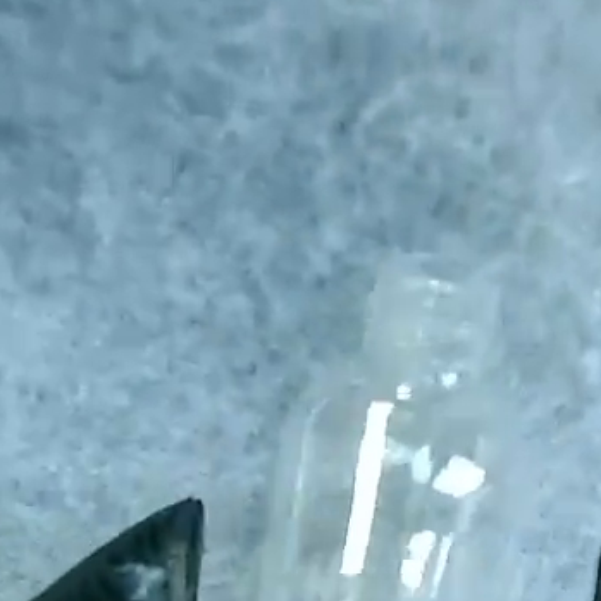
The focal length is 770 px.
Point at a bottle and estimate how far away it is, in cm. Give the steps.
Position in the image: (388, 570)
Endpoints: (272, 515), (509, 547)
Apparent size = √((509 - 272)² + (547 - 515)²) = 239 px
Actual size ≈ 4.8 cm
Distance = focal length · actual size / apparent size = 770 · 4.8 / 239 = 15.5 cm
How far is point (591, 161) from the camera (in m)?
0.125
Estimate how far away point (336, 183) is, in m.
0.128
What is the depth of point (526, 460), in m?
0.147
